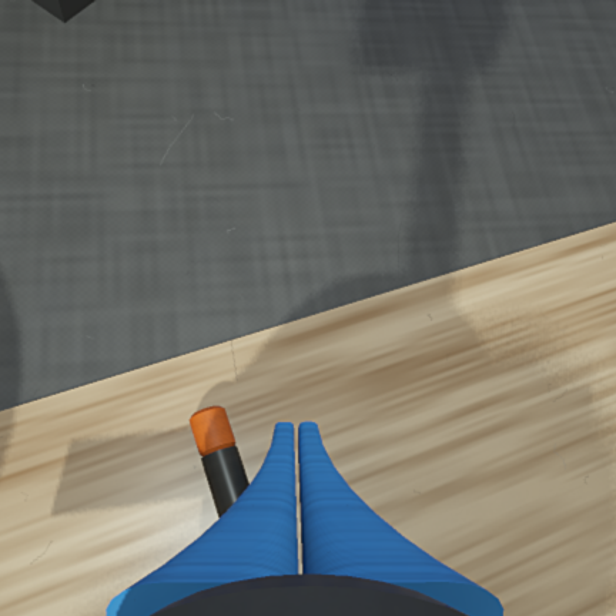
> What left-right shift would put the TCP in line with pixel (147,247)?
For pixel (147,247): 0.043 meters left.
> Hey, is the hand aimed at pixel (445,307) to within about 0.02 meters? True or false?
False
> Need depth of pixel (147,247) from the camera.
It's about 0.159 meters away.
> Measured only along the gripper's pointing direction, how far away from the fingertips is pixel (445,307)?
Pixel (445,307) is 0.043 meters ahead.
